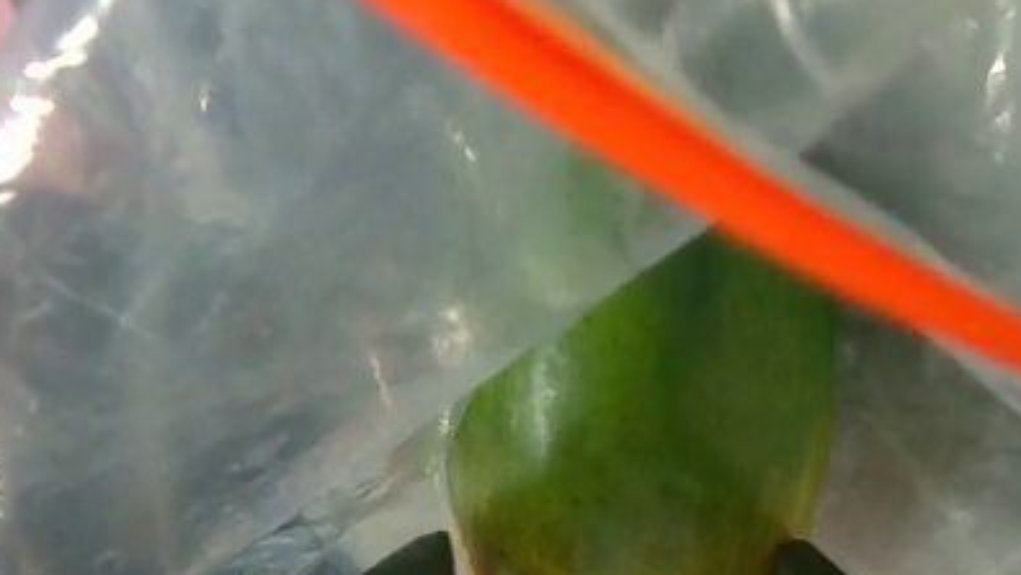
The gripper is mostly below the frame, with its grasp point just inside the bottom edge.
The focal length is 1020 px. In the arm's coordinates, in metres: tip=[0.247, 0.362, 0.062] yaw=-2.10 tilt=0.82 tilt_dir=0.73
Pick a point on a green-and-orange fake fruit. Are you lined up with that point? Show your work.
Green-and-orange fake fruit: pixel (638, 493)
Spot straight below the gripper: (607, 561)
Offset right in the image ≈ 0.008 m
Offset up in the image ≈ 0.018 m
Image right, in the arm's axes = (cos(yaw), sin(yaw)) = (cos(-2.10), sin(-2.10)) = (-0.505, -0.863)
Image up, in the arm's axes = (-sin(yaw), cos(yaw)) = (0.863, -0.505)
Move = offset right × image right + offset up × image up = 0.008 × (-0.505, -0.863) + 0.018 × (0.863, -0.505) = (0.011, -0.016) m
Target = tip + move = (0.247, 0.362) + (0.011, -0.016) = (0.258, 0.346) m
Distance to move = √(0.011² + (-0.016)²) = 0.019 m
Lined up (within 0.02 m)? 0.019 < 0.02, so yes
